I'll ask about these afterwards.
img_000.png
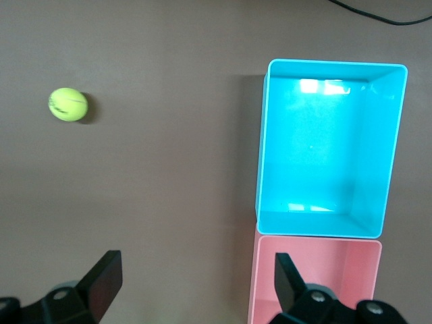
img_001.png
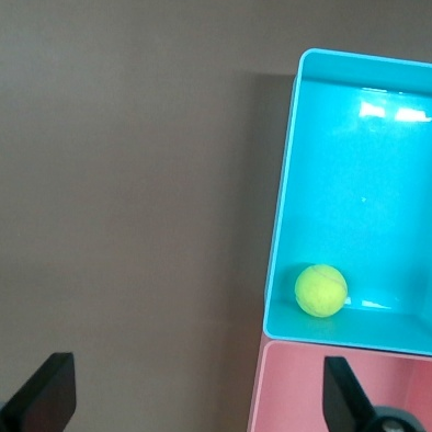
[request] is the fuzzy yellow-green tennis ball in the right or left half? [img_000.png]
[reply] Left
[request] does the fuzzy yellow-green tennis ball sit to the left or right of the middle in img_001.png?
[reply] Right
